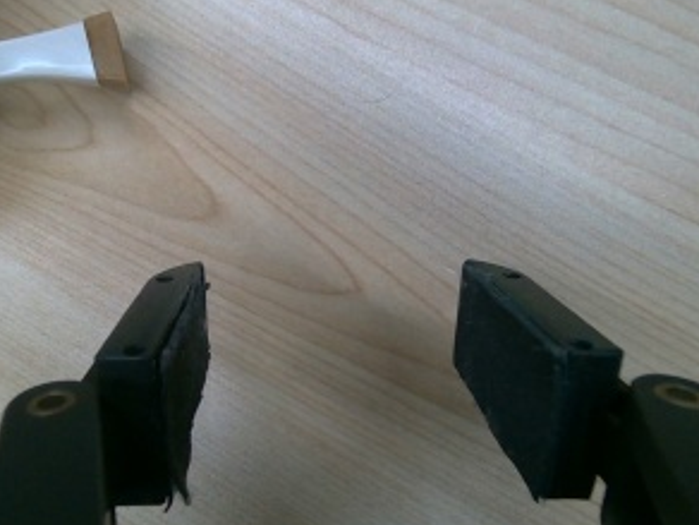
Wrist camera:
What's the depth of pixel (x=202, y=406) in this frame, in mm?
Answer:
125 mm
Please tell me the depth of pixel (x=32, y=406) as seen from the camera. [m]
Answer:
0.061 m
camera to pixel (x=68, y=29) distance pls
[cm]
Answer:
10.7 cm
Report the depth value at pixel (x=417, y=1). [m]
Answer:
0.131 m
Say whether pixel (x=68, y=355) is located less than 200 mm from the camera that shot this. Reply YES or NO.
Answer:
YES
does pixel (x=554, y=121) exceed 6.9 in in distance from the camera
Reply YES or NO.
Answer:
NO
